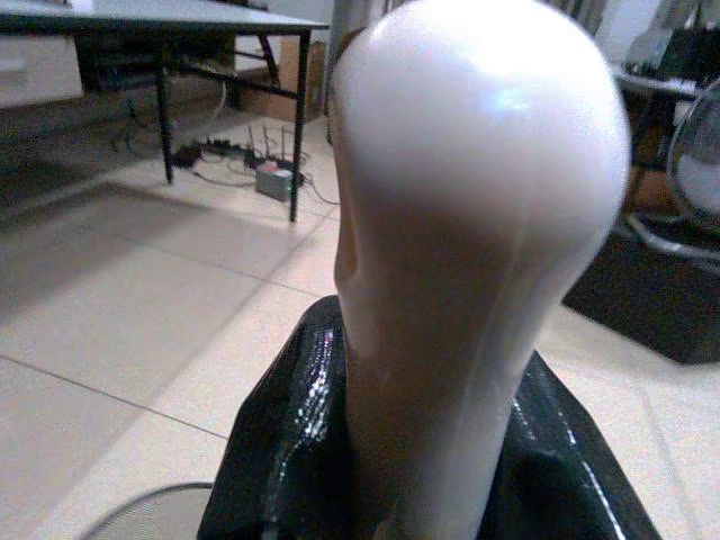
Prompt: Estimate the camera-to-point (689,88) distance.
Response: 1.157 metres

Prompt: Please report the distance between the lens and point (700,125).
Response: 1.045 metres

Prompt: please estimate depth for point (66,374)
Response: 0.901 metres

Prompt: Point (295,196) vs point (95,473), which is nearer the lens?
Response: point (95,473)

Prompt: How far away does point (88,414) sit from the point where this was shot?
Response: 0.840 metres

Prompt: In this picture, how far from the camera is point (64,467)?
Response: 0.761 metres

